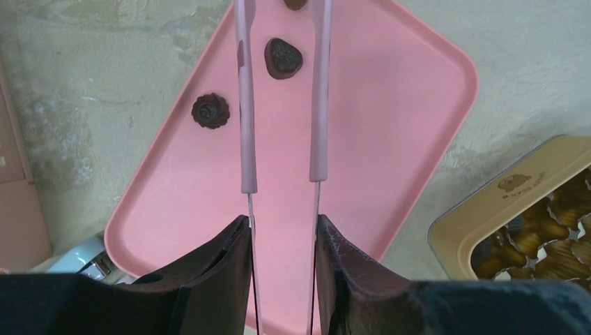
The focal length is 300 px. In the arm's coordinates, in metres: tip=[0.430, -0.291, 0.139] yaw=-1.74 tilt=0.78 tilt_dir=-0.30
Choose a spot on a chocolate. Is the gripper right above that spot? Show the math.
Chocolate: at (210, 112)
Going straight down, the gripper lands at: (274, 190)
Gap right in the picture ≈ -0.050 m
Gap up in the picture ≈ 0.065 m
Picture right, in the arm's axes = (cos(yaw), sin(yaw)) = (cos(-1.74), sin(-1.74)) = (-0.168, -0.986)
Picture up, in the arm's axes = (-sin(yaw), cos(yaw)) = (0.986, -0.168)
Move = gap right × picture right + gap up × picture up = -0.050 × (-0.168, -0.986) + 0.065 × (0.986, -0.168) = (0.072, 0.038) m
Goal = tip + move = (0.430, -0.291) + (0.072, 0.038) = (0.502, -0.253) m
Length of the move = √(0.072² + 0.038²) = 0.081 m
Lined up (within 0.02 m)? 0.081 ≥ 0.02, so no
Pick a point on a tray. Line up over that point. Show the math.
Tray: at (405, 78)
Going straight down, the gripper lands at: (274, 190)
Gap right in the picture ≈ 0.118 m
Gap up in the picture ≈ 0.100 m
Picture right, in the arm's axes = (cos(yaw), sin(yaw)) = (cos(-1.74), sin(-1.74)) = (-0.168, -0.986)
Picture up, in the arm's axes = (-sin(yaw), cos(yaw)) = (0.986, -0.168)
Move = gap right × picture right + gap up × picture up = 0.118 × (-0.168, -0.986) + 0.100 × (0.986, -0.168) = (0.079, -0.133) m
Goal = tip + move = (0.430, -0.291) + (0.079, -0.133) = (0.509, -0.424) m
Length of the move = √(0.079² + (-0.133)²) = 0.155 m
Lined up before the move (within 0.02 m)? 0.155 ≥ 0.02, so no
